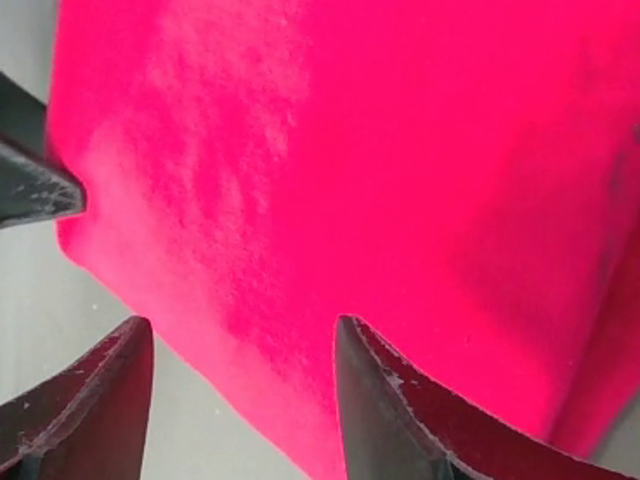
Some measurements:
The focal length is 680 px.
Prompt: what is distance of the red cloth seen at <399, 75> to the camera
Round it. Tell me briefly.
Response: 7 inches or so.

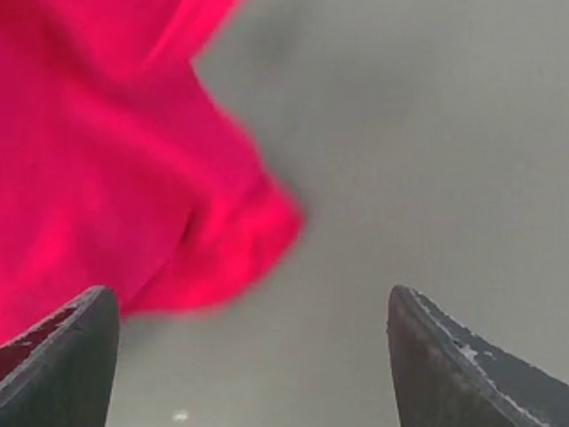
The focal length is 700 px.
Prompt: what is distance of the surface at <504, 100> to the camera
Round it. Tell me briefly.
Response: 17 inches or so.

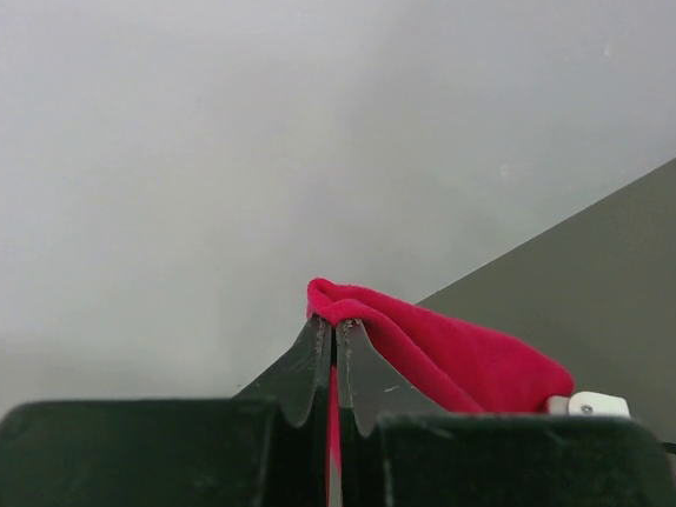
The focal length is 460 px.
Prompt: what is distance of the surface at <25, 297> to the camera
Round it. Tell me briefly.
Response: 16 inches or so.

